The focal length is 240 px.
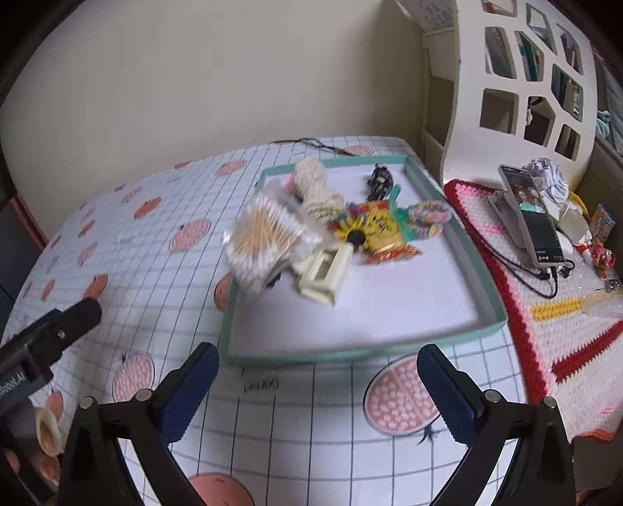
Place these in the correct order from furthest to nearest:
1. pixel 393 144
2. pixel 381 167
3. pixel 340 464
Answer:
pixel 393 144 > pixel 381 167 > pixel 340 464

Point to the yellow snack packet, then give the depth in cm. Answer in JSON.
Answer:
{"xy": [379, 233], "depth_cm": 22.5}

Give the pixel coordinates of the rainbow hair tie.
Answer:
[428, 217]

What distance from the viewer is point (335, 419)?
0.493 ft

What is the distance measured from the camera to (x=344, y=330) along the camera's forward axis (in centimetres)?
19.5

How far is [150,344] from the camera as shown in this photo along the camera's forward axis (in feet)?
0.660

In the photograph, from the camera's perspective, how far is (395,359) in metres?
0.174

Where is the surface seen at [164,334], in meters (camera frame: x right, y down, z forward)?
(-0.159, 0.063, 0.208)

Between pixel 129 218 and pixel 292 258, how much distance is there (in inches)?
17.68

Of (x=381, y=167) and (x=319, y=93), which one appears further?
(x=319, y=93)

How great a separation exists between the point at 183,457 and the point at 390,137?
64.9 centimetres

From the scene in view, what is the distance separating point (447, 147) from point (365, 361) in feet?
1.070

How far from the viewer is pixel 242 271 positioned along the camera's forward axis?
0.607ft

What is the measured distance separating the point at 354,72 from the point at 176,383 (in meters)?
0.641

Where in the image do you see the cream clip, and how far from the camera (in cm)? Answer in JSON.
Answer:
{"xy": [325, 274], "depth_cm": 19.9}

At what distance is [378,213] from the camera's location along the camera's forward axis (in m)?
0.242

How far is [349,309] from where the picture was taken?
0.680 ft

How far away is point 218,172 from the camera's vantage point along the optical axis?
17.47 inches

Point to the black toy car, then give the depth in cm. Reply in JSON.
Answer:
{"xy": [379, 180], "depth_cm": 27.1}

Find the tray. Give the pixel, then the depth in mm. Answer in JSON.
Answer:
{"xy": [483, 280], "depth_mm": 184}

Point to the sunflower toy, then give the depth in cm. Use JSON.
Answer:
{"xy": [352, 230], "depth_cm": 20.8}

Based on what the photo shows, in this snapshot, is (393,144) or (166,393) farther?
(393,144)

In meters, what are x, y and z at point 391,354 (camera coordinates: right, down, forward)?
(0.056, 0.059, 0.165)
